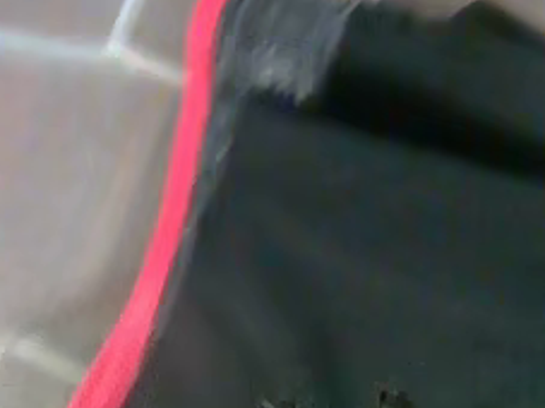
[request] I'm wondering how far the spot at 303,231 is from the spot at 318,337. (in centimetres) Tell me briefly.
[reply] Measured point to point, the spot at 318,337 and the spot at 303,231 are 2.7 centimetres apart.
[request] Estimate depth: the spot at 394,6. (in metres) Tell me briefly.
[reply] Looking through the camera, the spot at 394,6 is about 0.240 metres away.
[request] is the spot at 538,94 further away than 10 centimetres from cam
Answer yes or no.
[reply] yes
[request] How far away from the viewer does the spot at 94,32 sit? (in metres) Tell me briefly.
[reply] From the viewpoint of this photo, the spot at 94,32 is 0.256 metres away.
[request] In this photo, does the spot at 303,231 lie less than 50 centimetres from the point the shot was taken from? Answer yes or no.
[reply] yes
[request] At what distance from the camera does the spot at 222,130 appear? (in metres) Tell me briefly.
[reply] Looking through the camera, the spot at 222,130 is about 0.198 metres away.
